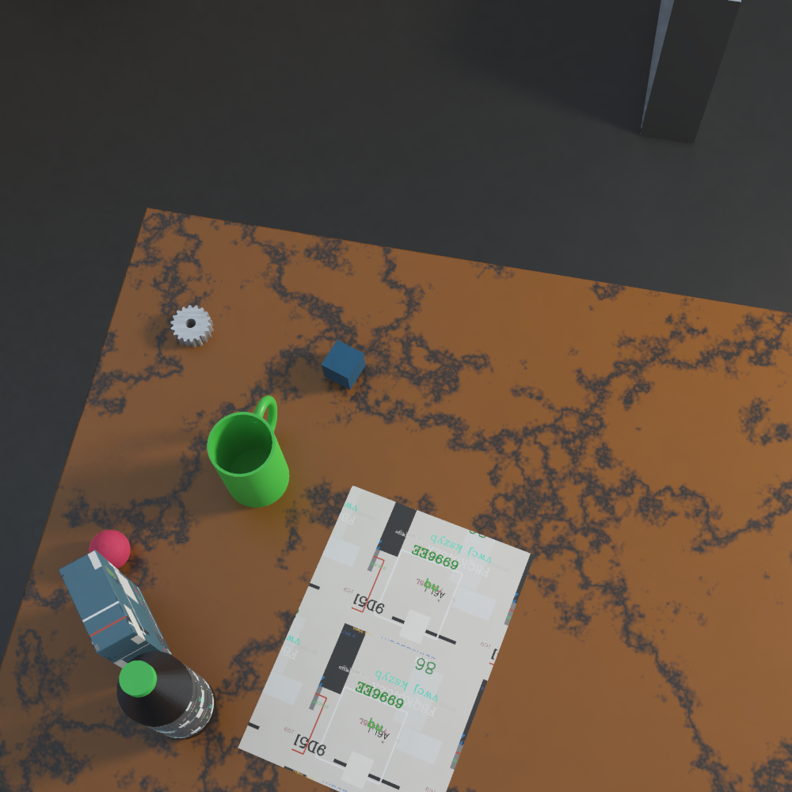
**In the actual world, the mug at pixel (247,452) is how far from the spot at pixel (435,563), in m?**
0.24 metres

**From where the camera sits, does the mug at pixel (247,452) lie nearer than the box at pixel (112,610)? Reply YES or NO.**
NO

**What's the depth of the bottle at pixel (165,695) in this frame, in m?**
1.08 metres

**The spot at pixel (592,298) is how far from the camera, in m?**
1.38 metres

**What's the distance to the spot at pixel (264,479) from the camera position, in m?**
1.24 metres

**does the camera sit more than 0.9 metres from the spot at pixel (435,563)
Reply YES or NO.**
YES

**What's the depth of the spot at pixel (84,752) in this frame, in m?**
1.22 metres

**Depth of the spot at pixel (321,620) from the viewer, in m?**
1.26 metres

